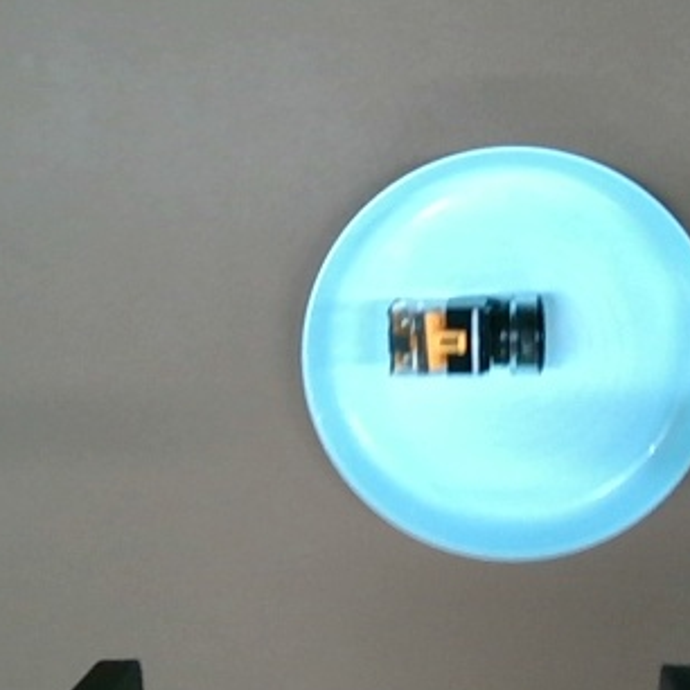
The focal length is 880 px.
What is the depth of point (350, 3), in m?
0.37
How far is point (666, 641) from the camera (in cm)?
43.3
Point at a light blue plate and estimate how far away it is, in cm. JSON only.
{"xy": [501, 463], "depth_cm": 41.0}
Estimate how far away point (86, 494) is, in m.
0.43
